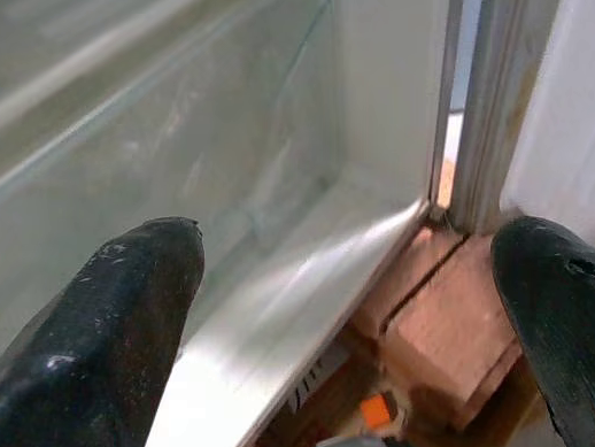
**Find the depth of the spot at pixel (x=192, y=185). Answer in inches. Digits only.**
12.8

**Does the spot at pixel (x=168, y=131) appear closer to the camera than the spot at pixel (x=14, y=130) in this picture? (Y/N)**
N

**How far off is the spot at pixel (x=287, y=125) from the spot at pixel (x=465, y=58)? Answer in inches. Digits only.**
5.7

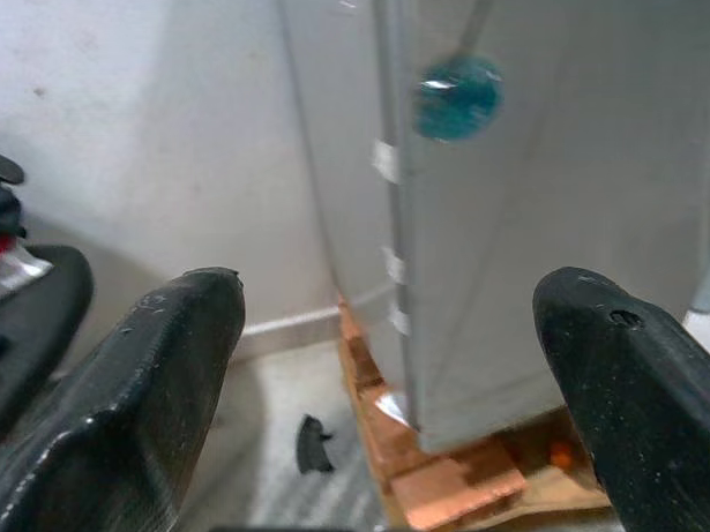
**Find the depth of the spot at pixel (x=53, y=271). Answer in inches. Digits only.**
29.1

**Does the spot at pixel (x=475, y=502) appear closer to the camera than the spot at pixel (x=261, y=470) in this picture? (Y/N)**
Y

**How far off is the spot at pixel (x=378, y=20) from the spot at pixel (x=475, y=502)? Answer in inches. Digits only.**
29.1

